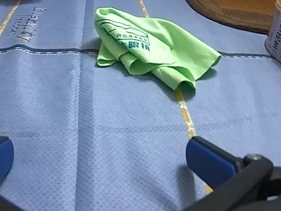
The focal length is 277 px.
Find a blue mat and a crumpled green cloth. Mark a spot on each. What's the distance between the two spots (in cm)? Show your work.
Blue mat: pixel (60, 87), depth ≈ 19.7 cm
Crumpled green cloth: pixel (149, 50), depth ≈ 21.4 cm
Gap across the image ≈ 7.3 cm
Depth gap = 21.4 − 19.7 = 1.7 cm
Distance = √(gap across the image² + depth gap²) = √(7.3² + 1.7²) = 7.5 cm
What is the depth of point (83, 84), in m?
0.201
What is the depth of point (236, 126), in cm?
17.4
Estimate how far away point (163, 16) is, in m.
0.307
